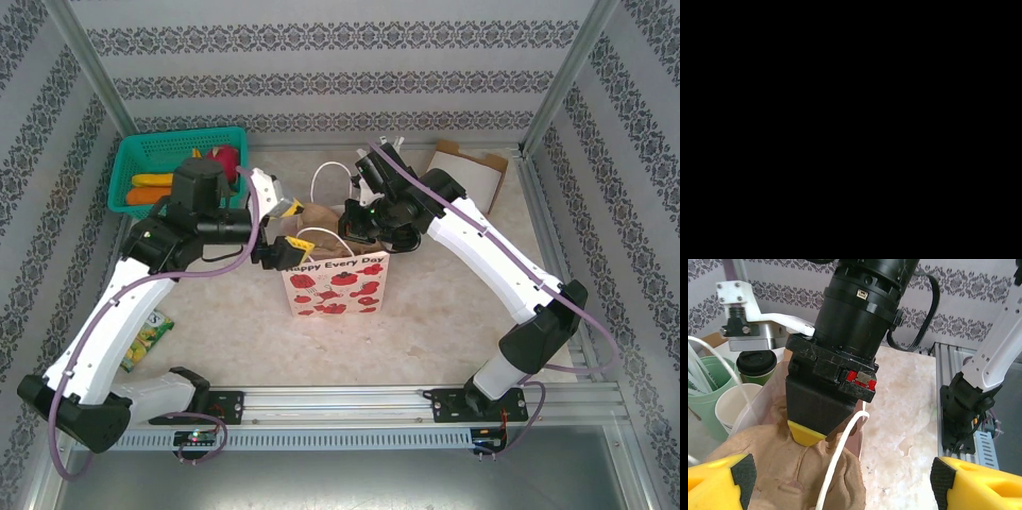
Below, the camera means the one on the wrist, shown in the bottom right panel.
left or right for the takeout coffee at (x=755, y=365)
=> Looks like left.
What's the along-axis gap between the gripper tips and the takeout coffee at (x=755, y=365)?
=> I'd say 36.9 cm.
